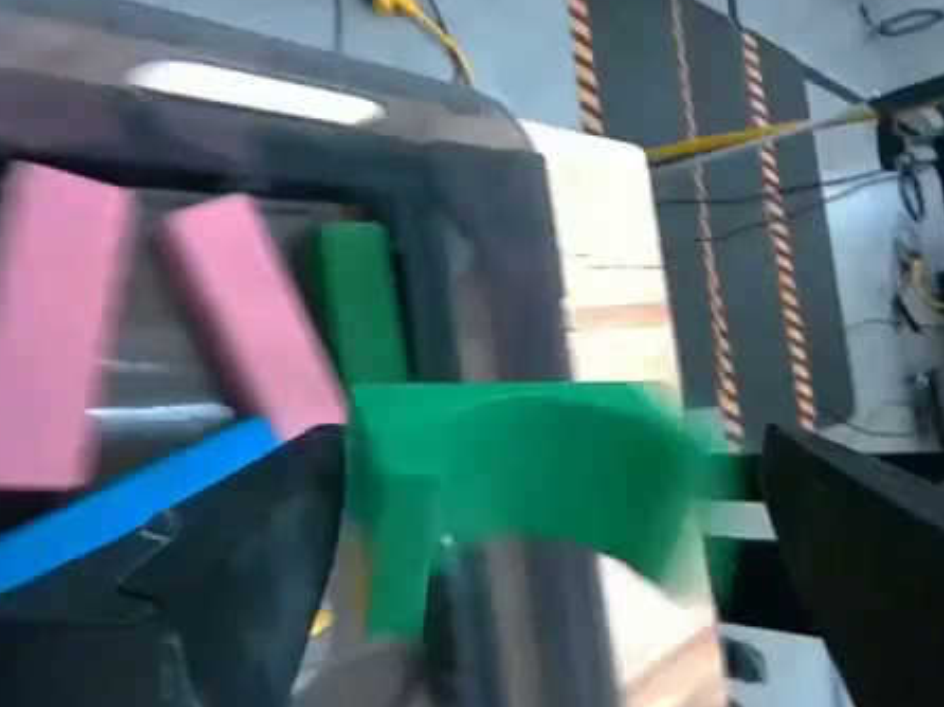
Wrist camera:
Question: With a depth crop keeping only points closer than some threshold, which of the blue bar or the green block at (509, 485) could be kept while the other is removed?
Answer: the green block

Question: Asked which side of the blue bar the green block at (509, 485) is on, which answer would be a lie, left or right?
Answer: left

Question: To grab the blue bar, should the gripper head right or left in the camera's view?
Answer: left

